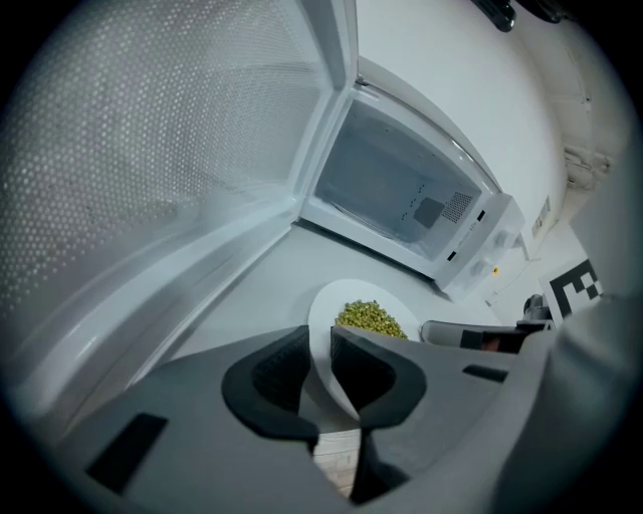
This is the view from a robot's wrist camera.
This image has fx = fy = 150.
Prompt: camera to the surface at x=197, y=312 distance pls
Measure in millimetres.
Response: 82 millimetres, roughly.

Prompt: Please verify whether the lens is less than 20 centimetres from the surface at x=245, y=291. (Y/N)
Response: Y.

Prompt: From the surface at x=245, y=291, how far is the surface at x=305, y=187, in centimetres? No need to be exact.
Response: Roughly 16 centimetres in a straight line.

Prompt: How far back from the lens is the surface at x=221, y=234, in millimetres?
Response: Maybe 92 millimetres.

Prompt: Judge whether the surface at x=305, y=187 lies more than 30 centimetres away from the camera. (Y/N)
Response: N.

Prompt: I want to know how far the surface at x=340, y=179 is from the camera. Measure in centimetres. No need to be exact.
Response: I'd estimate 45 centimetres.

